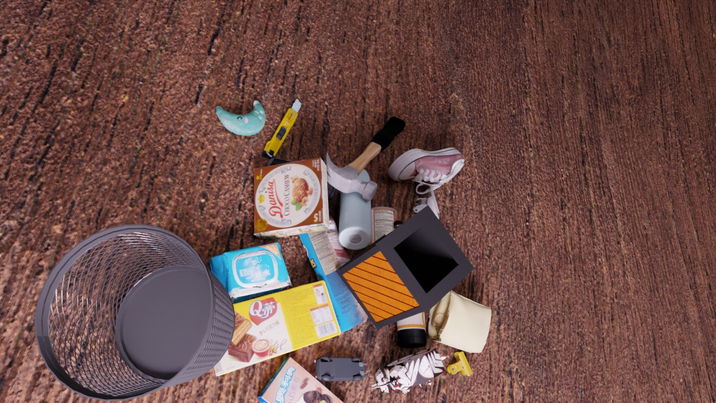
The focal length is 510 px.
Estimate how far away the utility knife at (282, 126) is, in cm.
113.8
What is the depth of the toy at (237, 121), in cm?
109.1
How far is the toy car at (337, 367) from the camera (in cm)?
97.8
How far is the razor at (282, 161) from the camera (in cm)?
109.0
